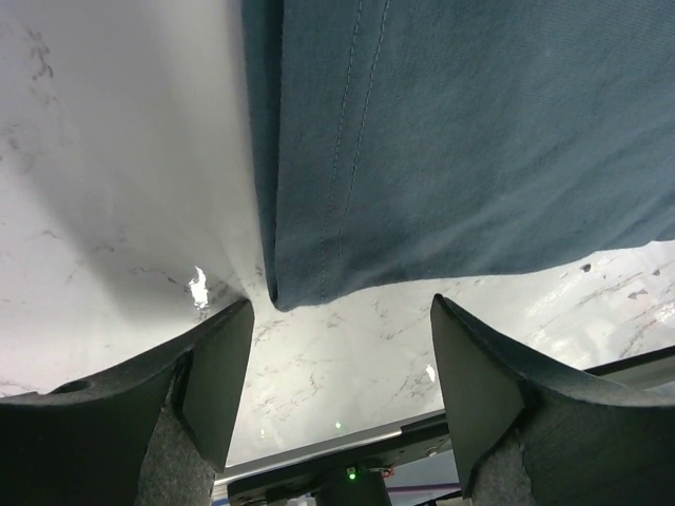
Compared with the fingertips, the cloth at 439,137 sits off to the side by 0.028 m right.
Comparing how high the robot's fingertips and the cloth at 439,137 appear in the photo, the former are lower.
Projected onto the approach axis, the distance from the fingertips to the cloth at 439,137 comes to 0.015 m.
